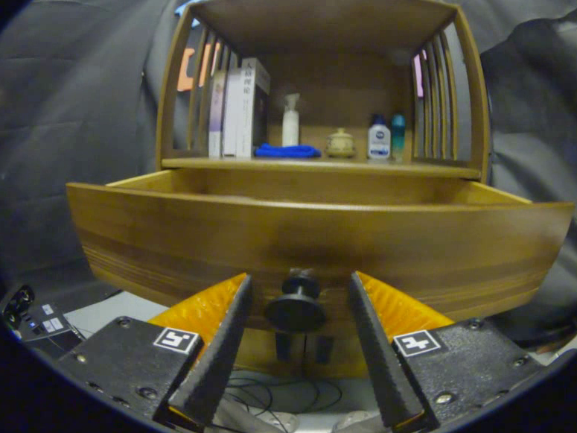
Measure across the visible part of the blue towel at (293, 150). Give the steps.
Real size ≈ 14.6 cm
Endpoints: (256, 149), (319, 152)
Size in pixels = √((319 − 256)² + (152 − 149)²) = 63 px
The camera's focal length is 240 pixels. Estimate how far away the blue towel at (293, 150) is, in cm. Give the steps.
Distance = focal length × real size / size in pixels = 240 × 14.6 / 63 = 55.6 cm
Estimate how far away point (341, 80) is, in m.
0.641
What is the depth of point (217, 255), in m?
0.158
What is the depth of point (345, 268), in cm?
15.3
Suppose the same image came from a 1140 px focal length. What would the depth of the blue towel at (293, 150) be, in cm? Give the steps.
Distance = focal length × real size / size in pixels = 1140 × 14.6 / 63 = 264.2 cm
